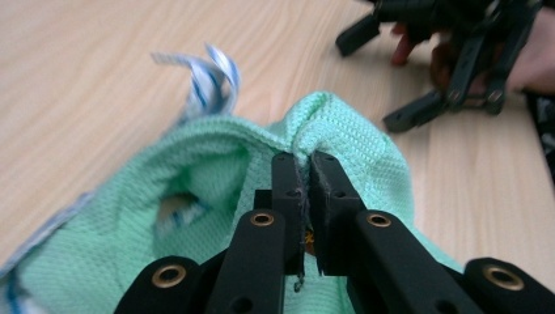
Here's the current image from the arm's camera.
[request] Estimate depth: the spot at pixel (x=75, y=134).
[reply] 17.1 centimeters
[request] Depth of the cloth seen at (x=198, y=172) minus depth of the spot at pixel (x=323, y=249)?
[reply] 5.7 centimeters
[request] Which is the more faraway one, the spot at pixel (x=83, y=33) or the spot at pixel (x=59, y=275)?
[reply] the spot at pixel (x=83, y=33)
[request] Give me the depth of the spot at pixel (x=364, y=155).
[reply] 10.8 centimeters
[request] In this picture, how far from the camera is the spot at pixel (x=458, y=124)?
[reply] 24.7 centimeters
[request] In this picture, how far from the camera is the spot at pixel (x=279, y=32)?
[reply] 27.5 centimeters
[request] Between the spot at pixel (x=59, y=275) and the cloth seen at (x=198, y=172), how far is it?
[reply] 6.5 centimeters
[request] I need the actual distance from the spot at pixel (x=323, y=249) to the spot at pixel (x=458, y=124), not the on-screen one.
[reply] 22.8 centimeters
